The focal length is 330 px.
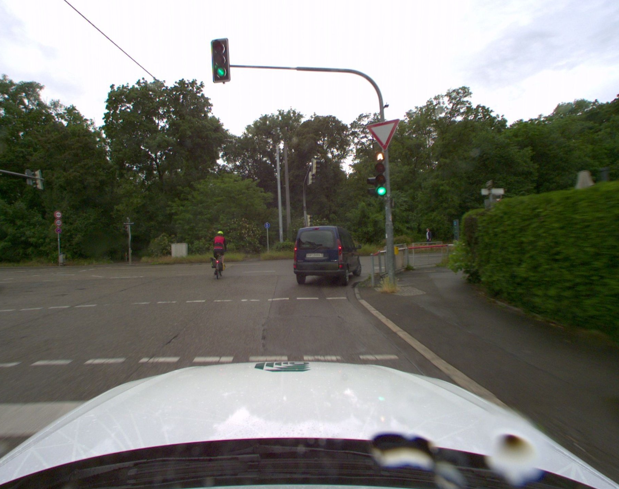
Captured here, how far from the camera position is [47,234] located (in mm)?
28390

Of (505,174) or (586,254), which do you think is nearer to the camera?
(586,254)

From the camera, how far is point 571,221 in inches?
184

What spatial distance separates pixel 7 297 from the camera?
9.73 m

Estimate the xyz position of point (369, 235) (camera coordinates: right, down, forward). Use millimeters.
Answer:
(5367, -872, 31469)

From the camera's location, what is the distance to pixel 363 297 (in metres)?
7.93

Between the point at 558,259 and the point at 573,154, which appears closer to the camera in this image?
the point at 558,259

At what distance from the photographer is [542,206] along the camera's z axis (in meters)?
5.29

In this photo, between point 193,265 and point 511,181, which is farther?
point 511,181

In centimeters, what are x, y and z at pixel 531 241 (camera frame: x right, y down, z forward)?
(337, -6, 547)

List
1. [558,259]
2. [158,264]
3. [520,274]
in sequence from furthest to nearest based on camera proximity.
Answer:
[158,264]
[520,274]
[558,259]

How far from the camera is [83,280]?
13672mm

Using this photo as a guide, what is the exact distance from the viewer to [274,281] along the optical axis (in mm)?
11080

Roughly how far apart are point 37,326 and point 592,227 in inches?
346

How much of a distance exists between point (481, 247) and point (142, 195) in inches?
1183

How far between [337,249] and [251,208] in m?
22.1

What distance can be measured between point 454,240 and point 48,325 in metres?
9.30

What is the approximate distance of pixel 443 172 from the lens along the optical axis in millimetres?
32135

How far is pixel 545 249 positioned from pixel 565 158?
3999 cm

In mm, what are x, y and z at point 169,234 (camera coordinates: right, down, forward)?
(-13984, -1006, 31680)

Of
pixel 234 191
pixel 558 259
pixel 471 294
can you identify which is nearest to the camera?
pixel 558 259

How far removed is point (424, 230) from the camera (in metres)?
32.4

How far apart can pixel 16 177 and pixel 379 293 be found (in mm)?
50640
